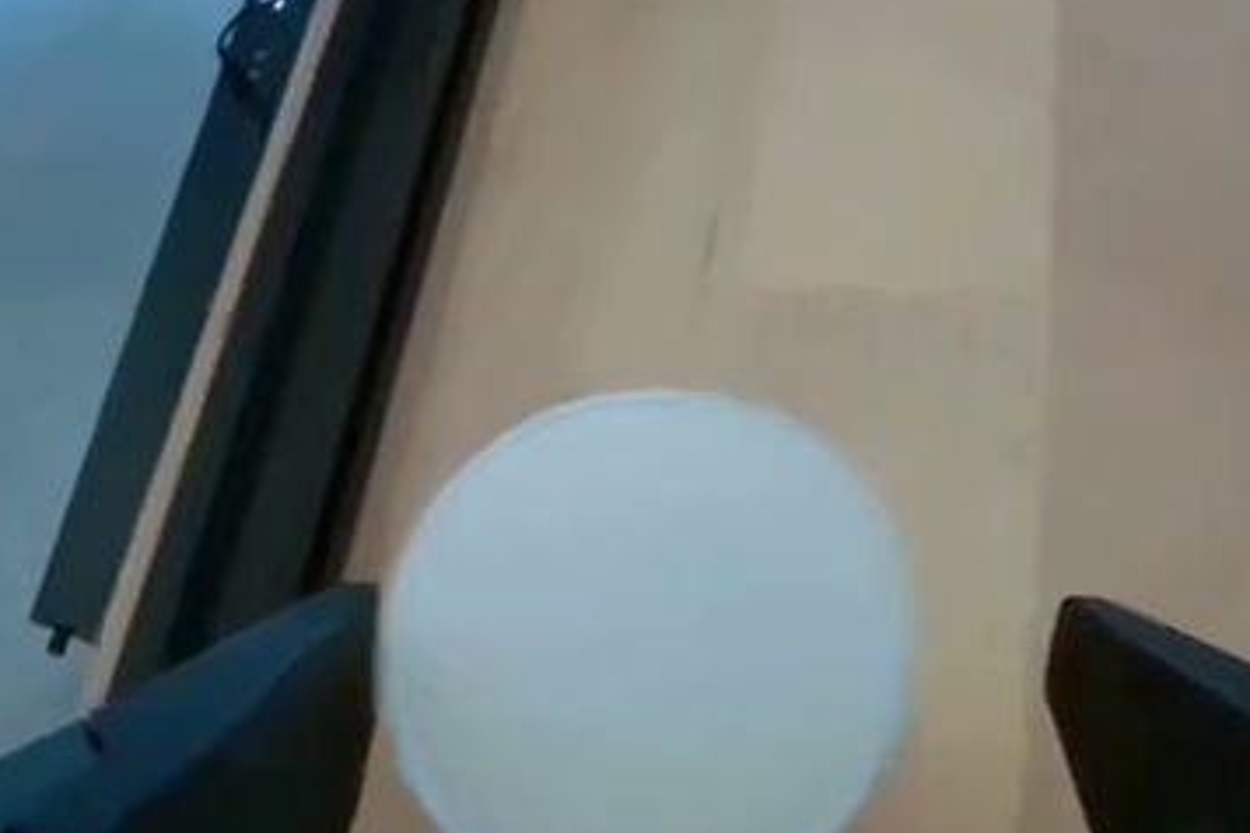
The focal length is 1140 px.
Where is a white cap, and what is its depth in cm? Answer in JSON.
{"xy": [649, 624], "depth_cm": 9.5}
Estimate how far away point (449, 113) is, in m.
0.20
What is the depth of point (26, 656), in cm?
112.6
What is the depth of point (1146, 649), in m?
0.09
